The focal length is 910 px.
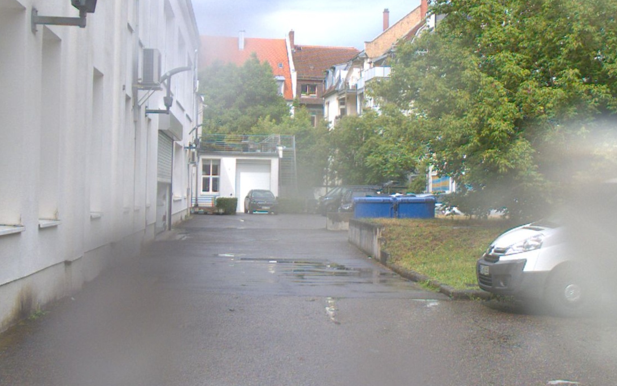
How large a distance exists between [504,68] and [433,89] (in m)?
1.94

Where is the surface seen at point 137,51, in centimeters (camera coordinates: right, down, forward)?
(-376, -295, 1986)

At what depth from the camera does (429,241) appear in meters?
20.8

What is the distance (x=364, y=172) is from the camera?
70.9m

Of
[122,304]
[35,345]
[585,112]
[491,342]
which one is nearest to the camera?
[35,345]

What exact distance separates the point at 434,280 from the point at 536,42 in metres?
7.06

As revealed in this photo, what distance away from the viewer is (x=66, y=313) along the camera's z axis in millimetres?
10381

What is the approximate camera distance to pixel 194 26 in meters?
41.6

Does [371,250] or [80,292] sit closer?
[80,292]

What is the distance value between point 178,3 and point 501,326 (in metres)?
25.3

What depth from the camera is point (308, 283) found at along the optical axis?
1470 cm

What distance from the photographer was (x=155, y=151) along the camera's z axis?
26.3m

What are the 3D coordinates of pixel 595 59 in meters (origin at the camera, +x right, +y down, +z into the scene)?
(6.80, -3.02, 21.64)

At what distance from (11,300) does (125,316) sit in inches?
56.0

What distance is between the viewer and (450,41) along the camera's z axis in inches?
1009

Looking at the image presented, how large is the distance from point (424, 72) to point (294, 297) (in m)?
12.8

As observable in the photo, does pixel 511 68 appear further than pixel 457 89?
No

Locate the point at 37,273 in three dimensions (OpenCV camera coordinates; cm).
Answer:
(-314, 89, 1053)

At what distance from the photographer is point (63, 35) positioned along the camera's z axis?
1174 centimetres

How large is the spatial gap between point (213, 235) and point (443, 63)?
9822mm

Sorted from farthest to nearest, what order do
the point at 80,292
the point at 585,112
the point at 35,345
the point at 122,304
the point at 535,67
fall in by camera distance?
the point at 535,67 > the point at 585,112 > the point at 80,292 > the point at 122,304 > the point at 35,345

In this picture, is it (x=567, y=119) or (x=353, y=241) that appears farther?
(x=353, y=241)

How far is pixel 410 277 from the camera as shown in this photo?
695 inches
